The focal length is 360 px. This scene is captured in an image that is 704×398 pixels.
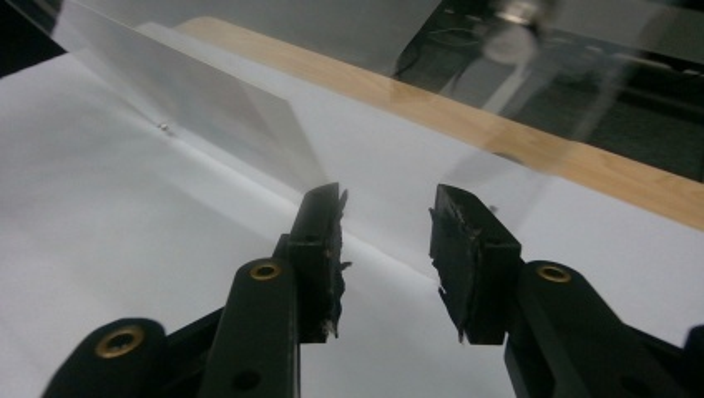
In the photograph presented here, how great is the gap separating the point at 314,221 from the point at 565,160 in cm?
37.6

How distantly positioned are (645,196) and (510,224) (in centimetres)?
15.8

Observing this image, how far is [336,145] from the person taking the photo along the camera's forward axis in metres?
0.362

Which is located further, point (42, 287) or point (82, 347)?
point (42, 287)

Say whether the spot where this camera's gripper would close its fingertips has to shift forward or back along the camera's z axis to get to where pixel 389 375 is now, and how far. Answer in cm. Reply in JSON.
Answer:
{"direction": "forward", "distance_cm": 10.7}

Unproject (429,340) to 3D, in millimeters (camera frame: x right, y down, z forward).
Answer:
(50, 92, 233)

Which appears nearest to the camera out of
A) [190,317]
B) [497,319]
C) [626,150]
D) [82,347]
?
[82,347]

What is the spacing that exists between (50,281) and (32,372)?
0.215 feet

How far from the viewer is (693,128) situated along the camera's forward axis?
140.5 cm

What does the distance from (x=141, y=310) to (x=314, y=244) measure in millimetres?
228

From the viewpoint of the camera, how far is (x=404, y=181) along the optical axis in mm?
329

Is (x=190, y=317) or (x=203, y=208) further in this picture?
(x=203, y=208)

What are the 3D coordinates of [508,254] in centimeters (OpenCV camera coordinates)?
(3.2, 1.1, 7.3)

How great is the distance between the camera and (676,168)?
126.2 cm

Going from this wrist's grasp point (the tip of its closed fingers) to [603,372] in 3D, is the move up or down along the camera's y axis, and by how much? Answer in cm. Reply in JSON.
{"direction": "down", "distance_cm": 1.7}

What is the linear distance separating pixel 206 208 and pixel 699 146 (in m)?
1.765

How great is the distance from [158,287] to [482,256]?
0.825ft

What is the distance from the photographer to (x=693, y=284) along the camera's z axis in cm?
26.0

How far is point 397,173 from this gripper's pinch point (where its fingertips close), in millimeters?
227

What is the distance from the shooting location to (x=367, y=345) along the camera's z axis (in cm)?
23.1

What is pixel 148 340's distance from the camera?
2.21 inches

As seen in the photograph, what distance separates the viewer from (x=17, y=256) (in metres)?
0.272

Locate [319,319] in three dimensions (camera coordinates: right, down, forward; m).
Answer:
(-0.007, 0.026, 0.078)

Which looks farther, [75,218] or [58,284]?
[75,218]

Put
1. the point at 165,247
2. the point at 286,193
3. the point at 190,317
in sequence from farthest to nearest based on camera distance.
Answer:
the point at 286,193, the point at 165,247, the point at 190,317

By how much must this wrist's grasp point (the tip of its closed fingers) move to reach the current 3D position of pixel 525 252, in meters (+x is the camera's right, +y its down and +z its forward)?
(0.125, 0.035, 0.165)

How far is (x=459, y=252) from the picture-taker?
0.270ft
